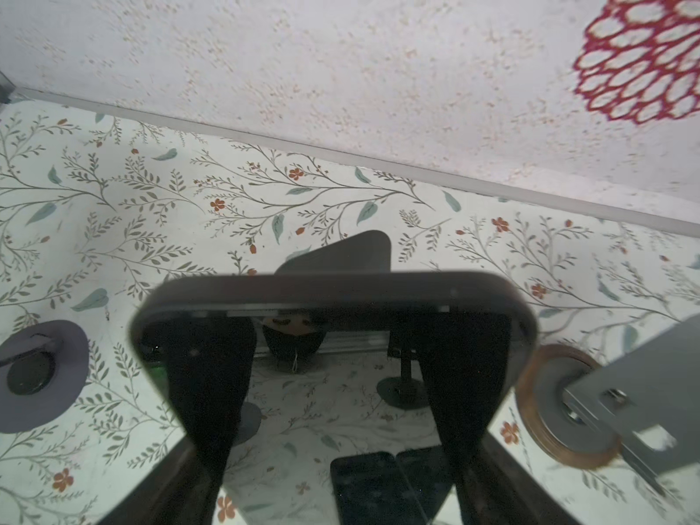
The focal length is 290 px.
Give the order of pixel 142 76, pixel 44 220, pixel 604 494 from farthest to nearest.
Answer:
1. pixel 142 76
2. pixel 44 220
3. pixel 604 494

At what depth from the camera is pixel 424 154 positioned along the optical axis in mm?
369

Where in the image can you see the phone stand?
[344,252]

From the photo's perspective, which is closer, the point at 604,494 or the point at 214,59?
the point at 604,494

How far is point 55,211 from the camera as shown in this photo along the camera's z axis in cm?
29.8

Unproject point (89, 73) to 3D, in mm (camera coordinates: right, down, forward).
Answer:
(-318, -216, 344)

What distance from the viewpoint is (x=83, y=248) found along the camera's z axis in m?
0.29

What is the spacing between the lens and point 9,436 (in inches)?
8.82

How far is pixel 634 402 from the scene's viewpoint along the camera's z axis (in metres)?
0.20

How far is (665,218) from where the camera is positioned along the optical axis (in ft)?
1.21

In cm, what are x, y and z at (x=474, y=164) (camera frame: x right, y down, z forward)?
(15.4, -11.4, 37.0)

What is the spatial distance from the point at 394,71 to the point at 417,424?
12.04 inches

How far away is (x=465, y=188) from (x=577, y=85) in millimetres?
127

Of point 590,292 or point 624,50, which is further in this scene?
point 590,292

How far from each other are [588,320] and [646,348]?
12.7cm

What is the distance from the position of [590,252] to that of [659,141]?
0.12m

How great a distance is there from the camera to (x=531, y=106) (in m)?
0.30

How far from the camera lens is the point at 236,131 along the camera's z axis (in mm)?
366
